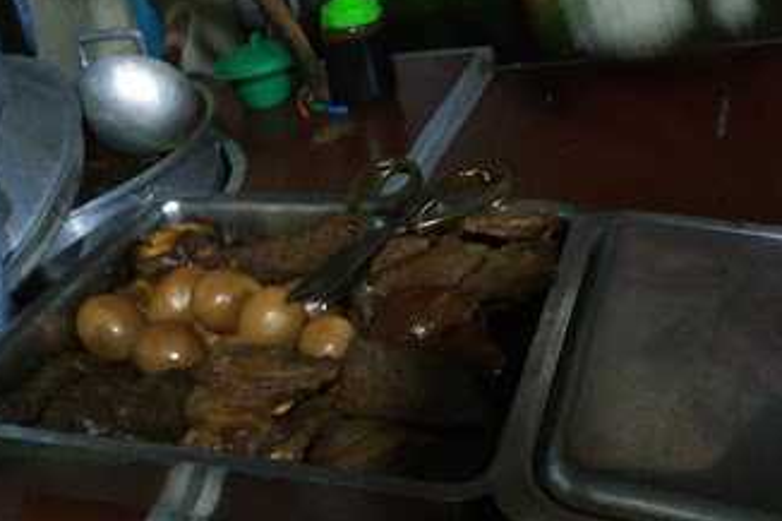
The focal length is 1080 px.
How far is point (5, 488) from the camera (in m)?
0.731
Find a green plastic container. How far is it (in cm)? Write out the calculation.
Pixel: (257, 73)
Endpoints: (224, 56), (291, 92)
Apparent size = √((291 - 224)² + (92 - 56)²) = 76 px
True size ≈ 9.1 cm
Distance = focal length × true size / apparent size = 1080 × 9.1 / 76 = 129.3 cm
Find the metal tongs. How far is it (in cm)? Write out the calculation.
Pixel: (396, 214)
Endpoints: (291, 291), (500, 169)
Apparent size = √((500 - 291)² + (291 - 169)²) = 242 px
True size ≈ 19.4 cm
Distance = focal length × true size / apparent size = 1080 × 19.4 / 242 = 86.6 cm
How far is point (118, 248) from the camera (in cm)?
88.4
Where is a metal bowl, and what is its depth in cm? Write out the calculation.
Pixel: (135, 97)
Endpoints: (77, 42), (178, 140)
Apparent size = √((178 - 77)² + (140 - 42)²) = 141 px
True size ≈ 13.5 cm
Distance = focal length × true size / apparent size = 1080 × 13.5 / 141 = 103.4 cm
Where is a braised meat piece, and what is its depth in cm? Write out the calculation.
Pixel: (257, 402)
Endpoints: (188, 416), (337, 375)
Apparent size = √((337 - 188)² + (416 - 375)²) = 155 px
True size ≈ 10.3 cm
Distance = focal length × true size / apparent size = 1080 × 10.3 / 155 = 71.8 cm
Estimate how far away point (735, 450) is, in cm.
59.6
